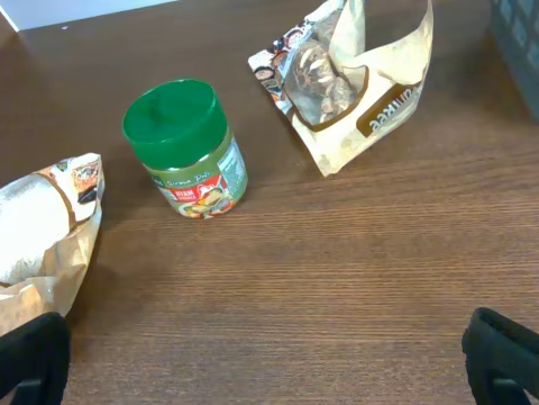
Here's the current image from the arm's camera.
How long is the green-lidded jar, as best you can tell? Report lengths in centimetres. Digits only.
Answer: 10.0
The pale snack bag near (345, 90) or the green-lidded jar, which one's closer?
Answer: green-lidded jar
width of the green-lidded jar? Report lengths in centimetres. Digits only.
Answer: 6.0
